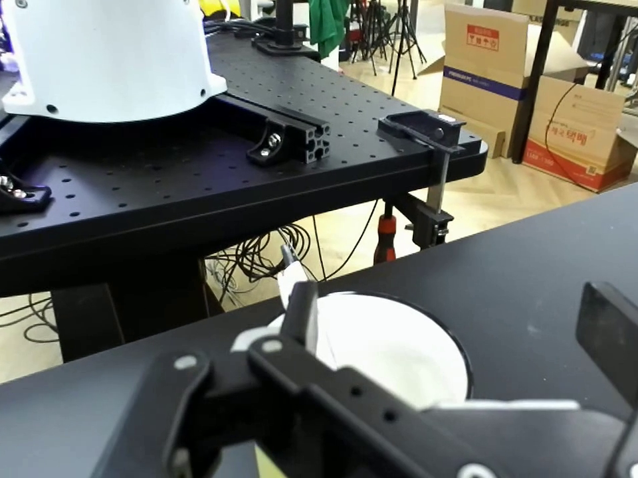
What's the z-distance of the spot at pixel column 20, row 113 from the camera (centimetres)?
Approx. 42.4 centimetres.
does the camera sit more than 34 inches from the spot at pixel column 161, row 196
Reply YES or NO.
NO.
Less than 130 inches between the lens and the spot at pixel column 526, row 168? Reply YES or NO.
YES.
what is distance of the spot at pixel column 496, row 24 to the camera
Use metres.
Approx. 2.362 metres.
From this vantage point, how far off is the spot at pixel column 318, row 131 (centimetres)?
Approx. 42.6 centimetres.
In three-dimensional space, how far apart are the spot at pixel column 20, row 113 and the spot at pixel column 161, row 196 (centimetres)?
Approx. 15.7 centimetres.
